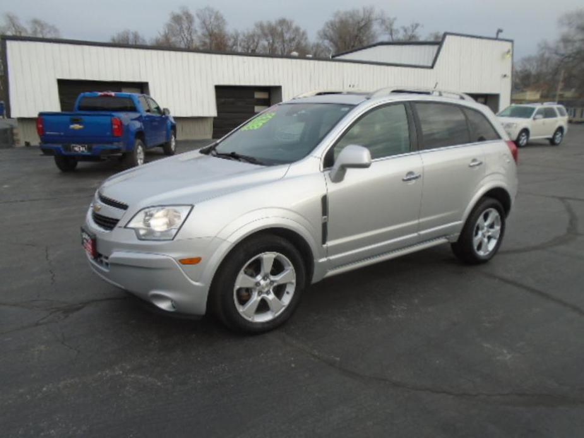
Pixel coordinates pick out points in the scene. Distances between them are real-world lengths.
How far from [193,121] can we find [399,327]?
1927cm

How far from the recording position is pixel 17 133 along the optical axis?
707 inches

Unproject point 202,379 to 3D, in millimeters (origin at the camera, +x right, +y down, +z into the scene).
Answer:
(-555, 994, 2832)

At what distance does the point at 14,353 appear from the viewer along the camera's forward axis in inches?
122

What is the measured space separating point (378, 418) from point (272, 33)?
252ft

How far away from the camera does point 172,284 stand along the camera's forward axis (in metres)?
2.97

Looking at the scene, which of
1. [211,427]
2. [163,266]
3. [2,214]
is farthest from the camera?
[2,214]

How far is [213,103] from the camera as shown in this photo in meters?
20.9

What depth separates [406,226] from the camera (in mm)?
4105

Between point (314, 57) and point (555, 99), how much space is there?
165 feet

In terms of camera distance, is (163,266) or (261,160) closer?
(163,266)

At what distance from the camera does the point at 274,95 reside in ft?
75.3

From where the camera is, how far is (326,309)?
12.6ft

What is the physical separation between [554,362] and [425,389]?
0.99m

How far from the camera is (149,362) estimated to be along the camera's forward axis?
301cm

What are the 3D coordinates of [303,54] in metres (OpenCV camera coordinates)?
(1.74, -25.24, 70.25)

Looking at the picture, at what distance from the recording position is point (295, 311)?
3.67 m

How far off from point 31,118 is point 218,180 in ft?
56.5

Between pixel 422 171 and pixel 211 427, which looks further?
pixel 422 171

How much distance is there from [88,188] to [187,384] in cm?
737

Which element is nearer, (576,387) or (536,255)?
(576,387)

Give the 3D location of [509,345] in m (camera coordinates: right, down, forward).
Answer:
(1.55, 0.90, 3.26)

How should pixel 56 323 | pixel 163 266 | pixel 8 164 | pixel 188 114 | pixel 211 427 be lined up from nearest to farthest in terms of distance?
pixel 211 427 → pixel 163 266 → pixel 56 323 → pixel 8 164 → pixel 188 114
